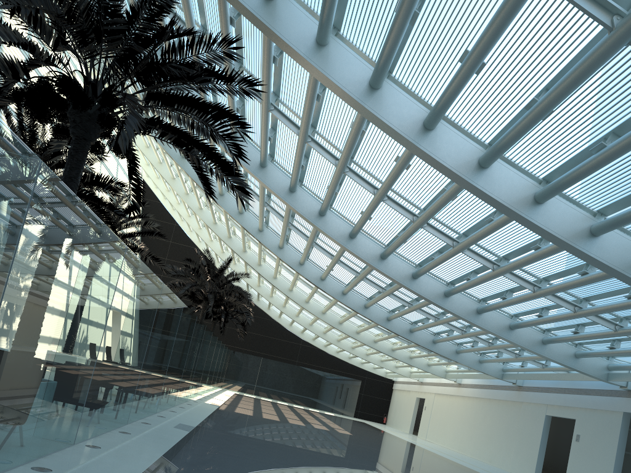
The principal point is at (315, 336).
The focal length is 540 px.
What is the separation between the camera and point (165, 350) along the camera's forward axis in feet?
38.3

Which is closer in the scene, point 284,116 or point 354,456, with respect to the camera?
point 284,116

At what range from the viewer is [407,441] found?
25224 mm

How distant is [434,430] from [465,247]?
19594 millimetres

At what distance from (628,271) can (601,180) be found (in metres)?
1.48

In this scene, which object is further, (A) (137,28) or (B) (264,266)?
(B) (264,266)

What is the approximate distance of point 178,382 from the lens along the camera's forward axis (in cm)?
1485

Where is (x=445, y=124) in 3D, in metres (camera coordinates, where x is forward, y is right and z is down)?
(7.66, 1.85, -3.02)

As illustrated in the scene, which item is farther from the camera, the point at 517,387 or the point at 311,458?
the point at 517,387

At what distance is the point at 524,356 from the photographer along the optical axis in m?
16.8

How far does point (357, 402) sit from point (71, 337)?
33.4 meters

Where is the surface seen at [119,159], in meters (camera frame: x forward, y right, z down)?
(31.48, -11.46, -10.35)

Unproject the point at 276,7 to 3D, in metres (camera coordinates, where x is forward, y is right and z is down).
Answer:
(7.51, -0.54, -4.61)

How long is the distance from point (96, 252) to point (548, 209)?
20.1 ft

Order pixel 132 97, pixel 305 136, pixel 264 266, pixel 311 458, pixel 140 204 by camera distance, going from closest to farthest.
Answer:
pixel 132 97 → pixel 140 204 → pixel 305 136 → pixel 311 458 → pixel 264 266

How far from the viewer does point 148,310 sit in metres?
9.18

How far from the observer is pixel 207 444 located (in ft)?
32.2

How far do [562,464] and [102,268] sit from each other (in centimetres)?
2313

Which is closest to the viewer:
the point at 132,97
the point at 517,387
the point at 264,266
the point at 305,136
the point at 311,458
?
the point at 132,97

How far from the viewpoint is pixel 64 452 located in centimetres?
630

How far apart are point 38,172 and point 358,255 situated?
998cm

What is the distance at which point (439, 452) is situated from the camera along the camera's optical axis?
2215 cm

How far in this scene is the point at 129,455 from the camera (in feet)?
23.4
